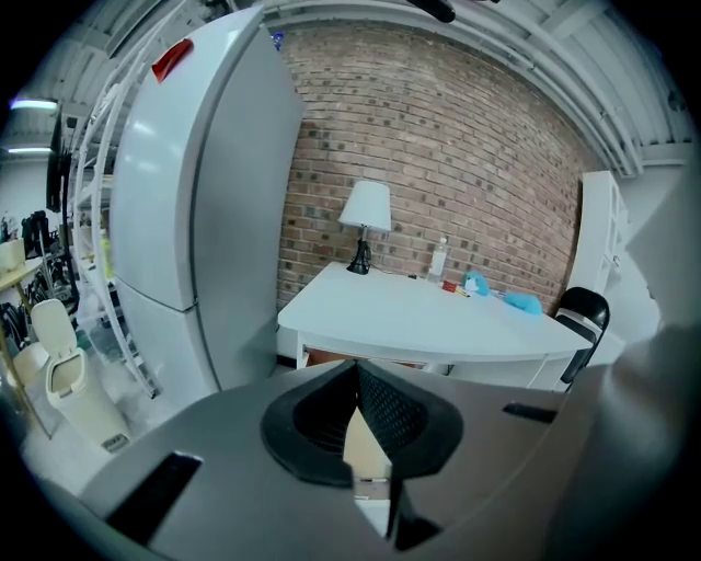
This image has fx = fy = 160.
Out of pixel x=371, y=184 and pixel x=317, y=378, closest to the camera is pixel x=317, y=378.
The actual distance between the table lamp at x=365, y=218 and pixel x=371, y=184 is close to 14.7 cm.
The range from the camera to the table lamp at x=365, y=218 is 57.0 cm.
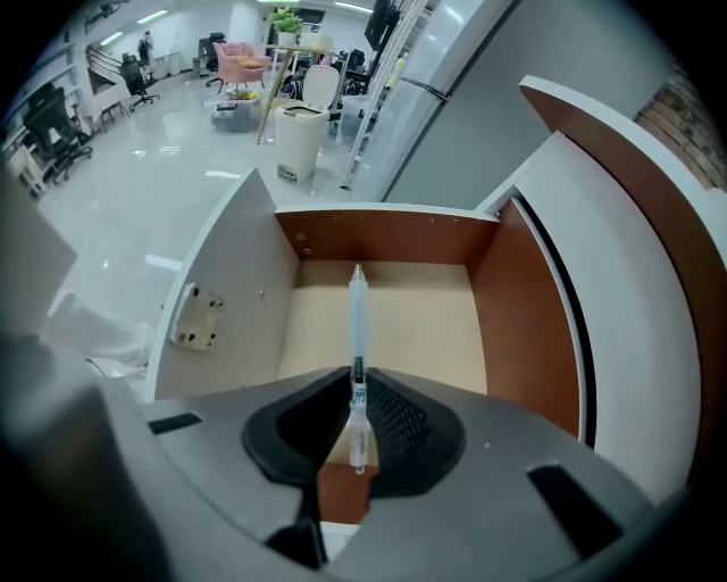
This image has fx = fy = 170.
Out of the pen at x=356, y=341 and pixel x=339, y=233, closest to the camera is the pen at x=356, y=341.
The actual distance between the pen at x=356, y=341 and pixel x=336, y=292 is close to 13.5 cm.
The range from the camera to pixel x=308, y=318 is 23.4 cm.
